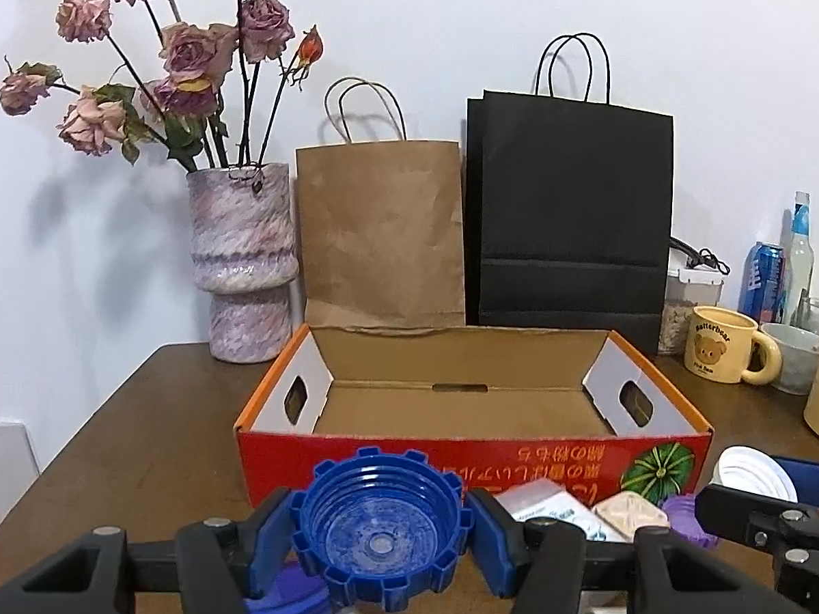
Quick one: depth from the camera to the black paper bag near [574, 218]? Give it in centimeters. 55.4
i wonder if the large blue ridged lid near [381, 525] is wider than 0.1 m No
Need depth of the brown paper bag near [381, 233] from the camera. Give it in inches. 23.8
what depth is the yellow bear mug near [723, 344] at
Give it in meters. 0.529
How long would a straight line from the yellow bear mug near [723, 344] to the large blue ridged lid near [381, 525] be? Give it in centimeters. 57.9
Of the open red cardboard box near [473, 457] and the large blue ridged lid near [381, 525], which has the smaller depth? large blue ridged lid
